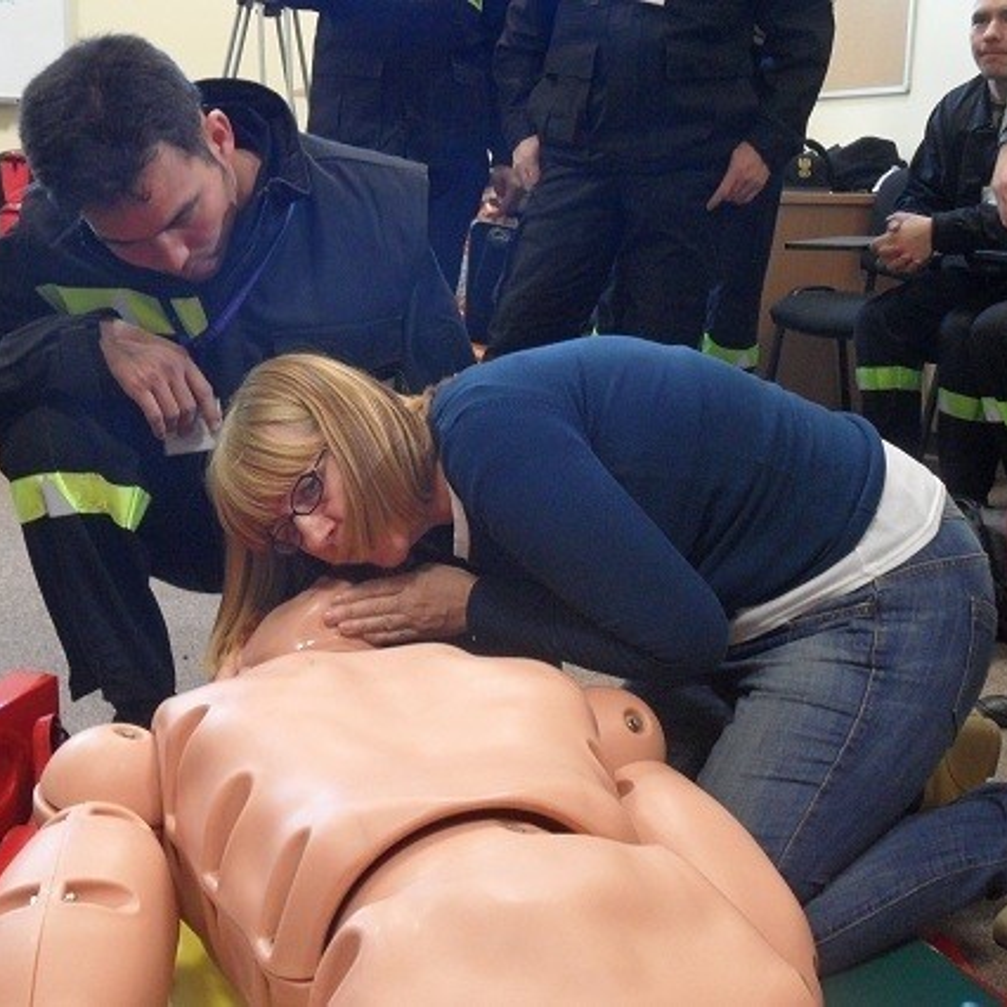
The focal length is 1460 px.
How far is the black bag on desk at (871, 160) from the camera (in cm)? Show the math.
Opposite edges: (829, 163), (905, 163)
True size ≈ 22.9 cm
Apparent size = 905 − 829 = 76 px
Distance from the camera = focal length × true size / apparent size = 1460 × 22.9 / 76 = 439.9 cm
